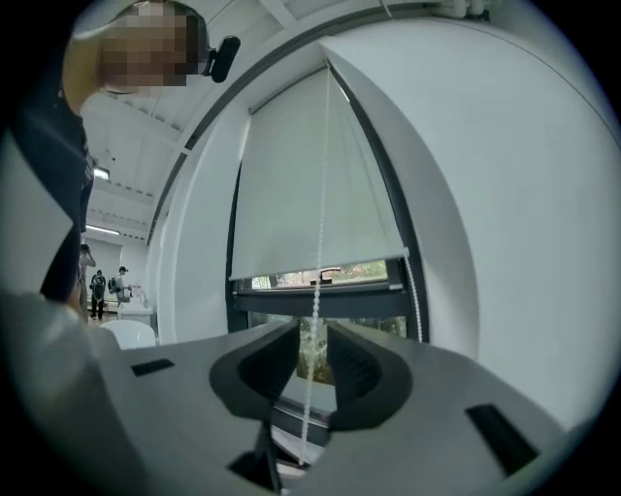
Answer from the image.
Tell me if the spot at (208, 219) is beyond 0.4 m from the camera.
yes
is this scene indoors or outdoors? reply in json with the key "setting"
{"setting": "indoors"}
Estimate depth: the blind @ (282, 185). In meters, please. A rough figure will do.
0.55 m
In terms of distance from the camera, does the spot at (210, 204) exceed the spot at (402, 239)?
yes
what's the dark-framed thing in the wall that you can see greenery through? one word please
window
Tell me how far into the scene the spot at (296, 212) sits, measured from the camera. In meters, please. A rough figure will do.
0.49 m
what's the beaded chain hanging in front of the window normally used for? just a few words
raising and lowering the blind
